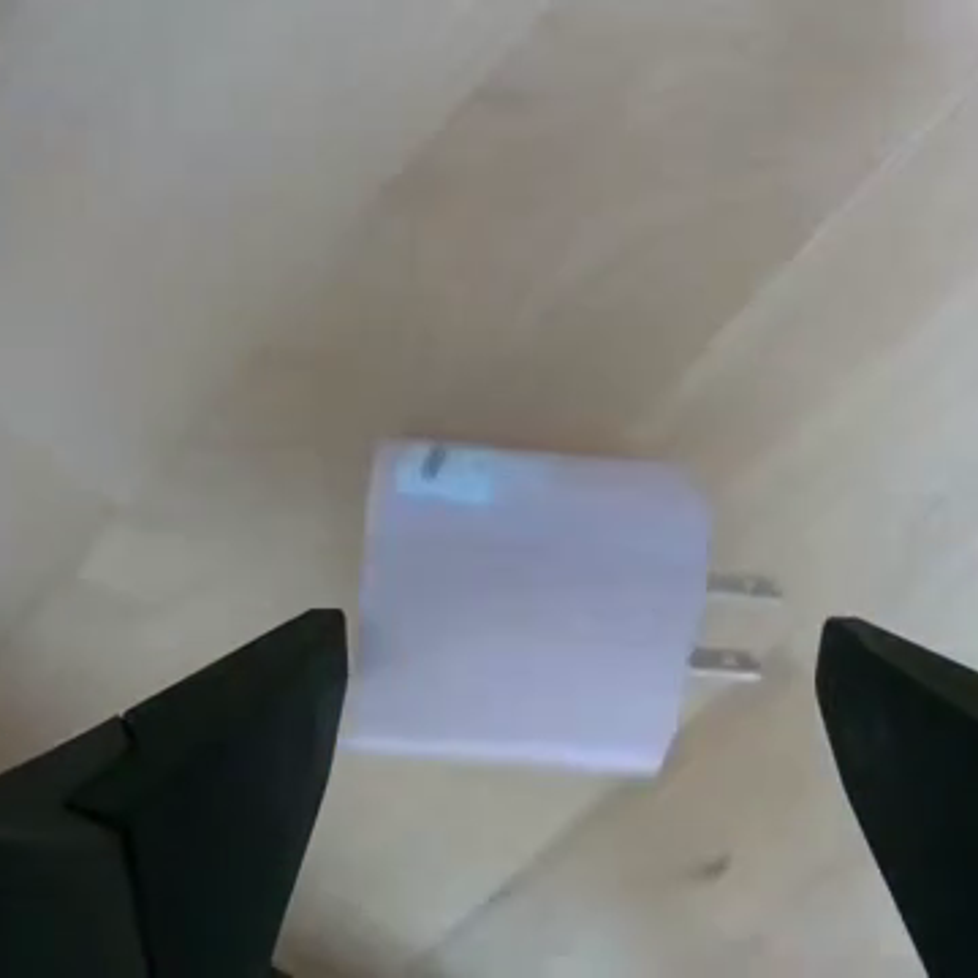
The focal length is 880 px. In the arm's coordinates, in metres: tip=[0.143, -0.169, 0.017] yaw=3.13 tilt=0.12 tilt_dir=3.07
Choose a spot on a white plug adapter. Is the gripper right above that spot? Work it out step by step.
White plug adapter: at (531, 609)
Where the gripper would land: (559, 605)
Gap right in the picture ≈ -0.004 m
Gap up in the picture ≈ -0.001 m
Picture right, in the arm's axes = (cos(yaw), sin(yaw)) = (cos(3.13), sin(3.13)) = (-1.000, 0.012)
Picture up, in the arm's axes = (-sin(yaw), cos(yaw)) = (-0.012, -1.000)
Move = gap right × picture right + gap up × picture up = -0.004 × (-1.000, 0.012) + (-0.001) × (-0.012, -1.000) = (0.004, 0.001) m
New position = tip + move = (0.143, -0.169) + (0.004, 0.001) = (0.147, -0.168) m
Distance to move = √(0.004² + 0.001²) = 0.004 m
Lined up (within 0.02 m)? 0.004 < 0.02, so yes
